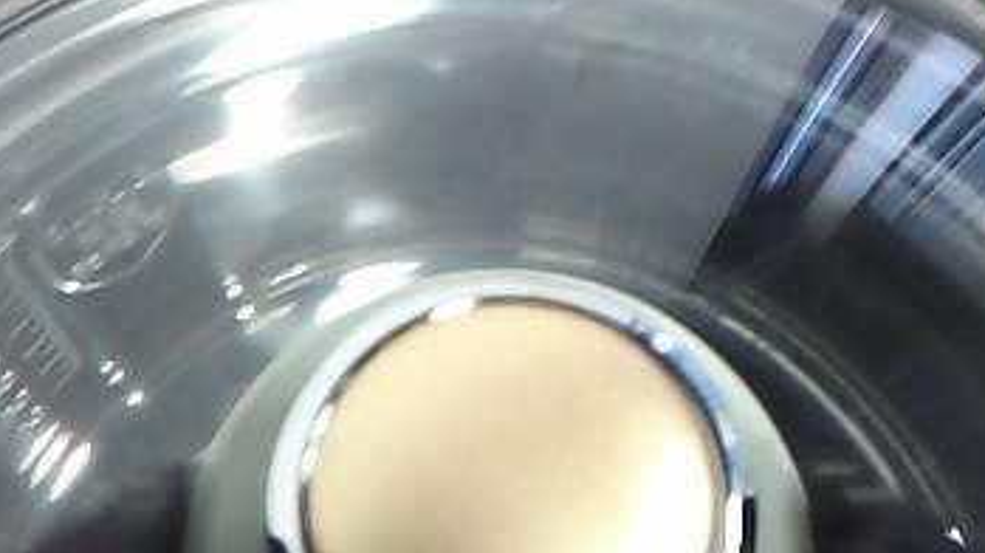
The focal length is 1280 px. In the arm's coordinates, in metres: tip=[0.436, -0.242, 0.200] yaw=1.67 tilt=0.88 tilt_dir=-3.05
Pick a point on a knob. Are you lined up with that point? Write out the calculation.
Knob: at (517, 537)
Spot straight below the gripper: (502, 500)
Offset right in the picture ≈ 0.001 m
Offset up in the picture ≈ -0.007 m
Picture right, in the arm's axes = (cos(yaw), sin(yaw)) = (cos(1.67), sin(1.67)) = (-0.099, 0.995)
Picture up, in the arm's axes = (-sin(yaw), cos(yaw)) = (-0.995, -0.099)
Move = offset right * picture right + offset up * picture up = 0.001 * (-0.099, 0.995) + (-0.007) * (-0.995, -0.099) = (0.007, 0.002) m
New position = tip + move = (0.436, -0.242) + (0.007, 0.002) = (0.443, -0.240) m
Distance to move = sqrt(0.007^2 + 0.002^2) = 0.007 m
Lined up (within 0.02 m)? 0.007 < 0.02, so yes
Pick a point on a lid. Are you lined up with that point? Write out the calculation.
Lid: at (430, 128)
Spot straight below the gripper: (502, 500)
Offset right in the picture ≈ -0.012 m
Offset up in the picture ≈ 0.084 m
Picture right, in the arm's axes = (cos(yaw), sin(yaw)) = (cos(1.67), sin(1.67)) = (-0.099, 0.995)
Picture up, in the arm's axes = (-sin(yaw), cos(yaw)) = (-0.995, -0.099)
Move = offset right * picture right + offset up * picture up = -0.012 * (-0.099, 0.995) + 0.084 * (-0.995, -0.099) = (-0.082, -0.020) m
New position = tip + move = (0.436, -0.242) + (-0.082, -0.020) = (0.354, -0.262) m
Distance to move = sqrt((-0.082)^2 + (-0.020)^2) = 0.084 m
Lined up (within 0.02 m)? 0.084 >= 0.02, so no
